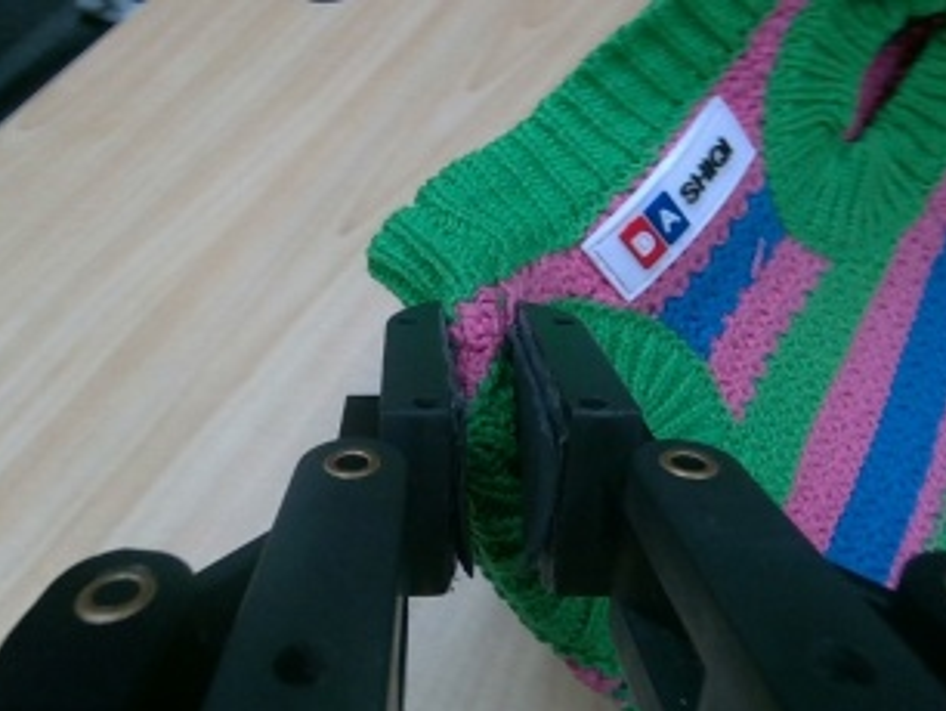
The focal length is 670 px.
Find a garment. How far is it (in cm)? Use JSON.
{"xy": [823, 292], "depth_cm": 14.0}
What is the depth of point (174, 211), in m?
0.246
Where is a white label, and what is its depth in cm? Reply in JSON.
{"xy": [663, 214], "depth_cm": 12.1}
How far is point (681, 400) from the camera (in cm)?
11.4
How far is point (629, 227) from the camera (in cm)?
11.4
